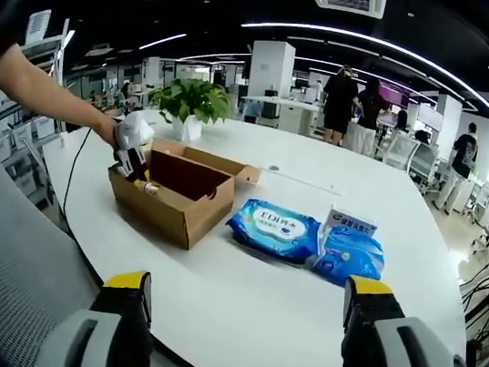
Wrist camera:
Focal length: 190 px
Longest visible extent of the blue wipes pack at (265, 227)? [metres] Roughly is fine.
Answer:
0.17
Which is at a greater distance from the camera, the cardboard box at (202, 202) or the potted plant at (195, 102)?
Answer:
potted plant
Quick one: depth of the blue wipes pack at (265, 227)? [metres] Roughly is fine.
Answer:
0.36
